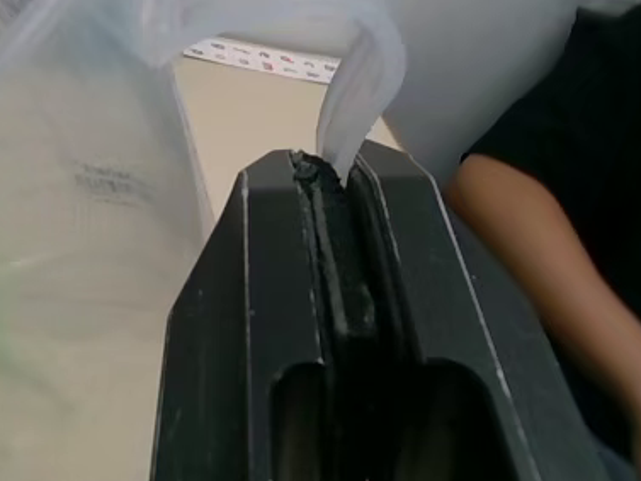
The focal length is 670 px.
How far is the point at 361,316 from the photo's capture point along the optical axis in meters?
0.06

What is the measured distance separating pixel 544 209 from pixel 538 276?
6.7 centimetres

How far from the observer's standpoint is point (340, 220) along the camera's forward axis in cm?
7.2

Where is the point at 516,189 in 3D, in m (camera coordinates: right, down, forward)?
(0.186, -0.050, 0.663)

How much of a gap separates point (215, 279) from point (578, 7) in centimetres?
83.5

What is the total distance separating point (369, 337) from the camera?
0.06 meters

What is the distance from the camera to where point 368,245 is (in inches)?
2.70

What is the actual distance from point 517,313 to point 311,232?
21mm

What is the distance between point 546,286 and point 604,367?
8.1cm

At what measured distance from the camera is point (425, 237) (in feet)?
0.22

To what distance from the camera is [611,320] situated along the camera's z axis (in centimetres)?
61.7

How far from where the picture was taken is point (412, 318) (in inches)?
2.41

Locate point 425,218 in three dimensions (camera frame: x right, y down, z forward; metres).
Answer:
(0.011, -0.002, 0.070)

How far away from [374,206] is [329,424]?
22mm

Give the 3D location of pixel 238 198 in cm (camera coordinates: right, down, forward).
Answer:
(-0.9, -0.5, 7.1)

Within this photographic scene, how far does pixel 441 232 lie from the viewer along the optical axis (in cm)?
7.0

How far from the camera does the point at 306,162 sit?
0.260 ft
